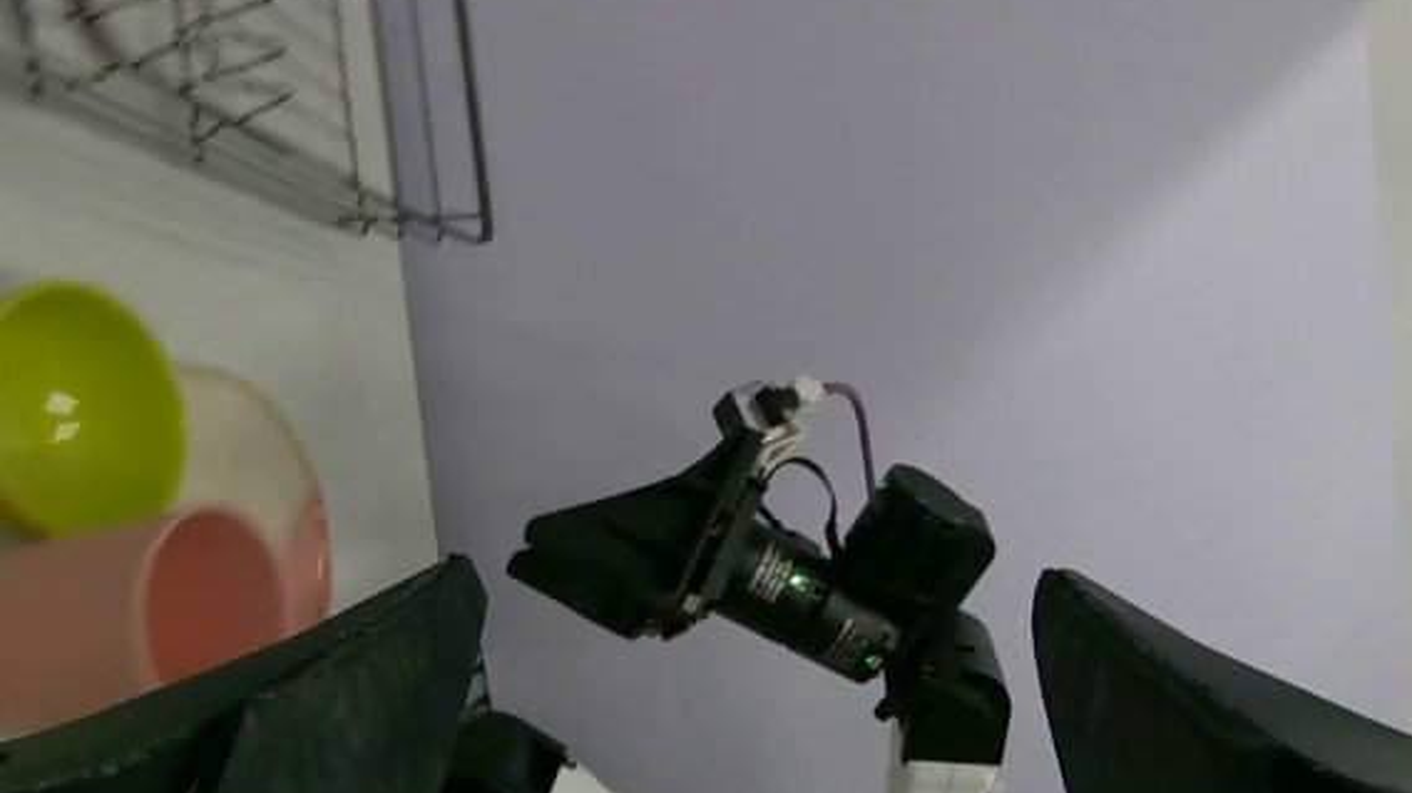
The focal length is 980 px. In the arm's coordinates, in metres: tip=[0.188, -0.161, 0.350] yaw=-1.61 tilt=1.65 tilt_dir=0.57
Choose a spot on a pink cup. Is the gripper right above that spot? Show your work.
Pink cup: pixel (125, 610)
Going straight down, the gripper lands: left of the image
Error right in the image ≈ 0.045 m
Error up in the image ≈ 0.157 m
Image right, in the arm's axes = (cos(yaw), sin(yaw)) = (cos(-1.61), sin(-1.61)) = (-0.039, -0.999)
Image up, in the arm's axes = (-sin(yaw), cos(yaw)) = (0.999, -0.039)
Move = error right * image right + error up * image up = 0.045 * (-0.039, -0.999) + 0.157 * (0.999, -0.039) = (0.155, -0.051) m
Goal = tip + move = (0.188, -0.161) + (0.155, -0.051) = (0.343, -0.212) m
Distance to move = sqrt(0.155^2 + (-0.051)^2) = 0.163 m
Lined up (within 0.02 m)? 0.163 >= 0.02, so no
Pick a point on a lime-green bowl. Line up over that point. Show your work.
Lime-green bowl: pixel (90, 398)
Going straight down, the gripper lands: left of the image
Error right in the image ≈ -0.014 m (measured parallel to the ground, though from here the point appears right of the landing spot)
Error up in the image ≈ 0.287 m
Image right, in the arm's axes = (cos(yaw), sin(yaw)) = (cos(-1.61), sin(-1.61)) = (-0.039, -0.999)
Image up, in the arm's axes = (-sin(yaw), cos(yaw)) = (0.999, -0.039)
Move = error right * image right + error up * image up = -0.014 * (-0.039, -0.999) + 0.287 * (0.999, -0.039) = (0.287, 0.003) m
Goal = tip + move = (0.188, -0.161) + (0.287, 0.003) = (0.475, -0.158) m
Distance to move = sqrt(0.287^2 + 0.003^2) = 0.287 m
Already lined up (within 0.02 m)? 0.287 >= 0.02, so no
